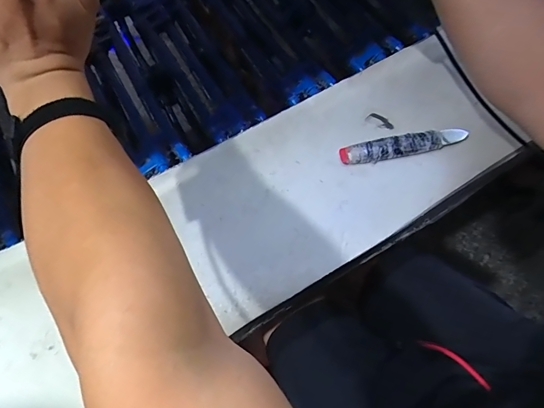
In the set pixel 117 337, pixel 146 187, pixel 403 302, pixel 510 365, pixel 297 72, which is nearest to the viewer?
pixel 117 337

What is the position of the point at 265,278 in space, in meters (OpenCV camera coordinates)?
(-0.008, 0.089, 0.426)

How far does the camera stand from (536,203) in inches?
47.48

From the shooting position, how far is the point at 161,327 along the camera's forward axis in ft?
0.53

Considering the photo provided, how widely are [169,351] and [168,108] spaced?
78.3cm

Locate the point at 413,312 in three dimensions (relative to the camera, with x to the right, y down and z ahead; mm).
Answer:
(200, 153, 509)

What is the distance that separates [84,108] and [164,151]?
32.0 centimetres

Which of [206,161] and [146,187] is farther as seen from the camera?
[206,161]

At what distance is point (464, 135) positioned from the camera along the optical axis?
47.7 centimetres

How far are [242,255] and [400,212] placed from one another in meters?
0.20

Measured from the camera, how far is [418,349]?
18.79 inches

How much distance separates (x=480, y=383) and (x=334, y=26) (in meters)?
0.72

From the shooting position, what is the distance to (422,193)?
45.7 centimetres

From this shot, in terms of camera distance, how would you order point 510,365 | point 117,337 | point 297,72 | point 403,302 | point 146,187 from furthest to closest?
point 297,72 > point 403,302 > point 510,365 > point 146,187 > point 117,337

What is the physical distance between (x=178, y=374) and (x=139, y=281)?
45mm

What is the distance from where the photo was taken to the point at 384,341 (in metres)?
0.50

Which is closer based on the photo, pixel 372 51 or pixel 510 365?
pixel 510 365

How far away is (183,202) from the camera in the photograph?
0.47m

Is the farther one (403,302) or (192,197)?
(403,302)

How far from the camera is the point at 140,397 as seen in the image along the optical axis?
5.74 inches

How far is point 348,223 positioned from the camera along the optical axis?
0.45 m

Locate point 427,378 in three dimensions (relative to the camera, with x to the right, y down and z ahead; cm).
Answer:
(19.3, 21.7, 44.5)

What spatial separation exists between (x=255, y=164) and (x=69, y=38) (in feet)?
0.84
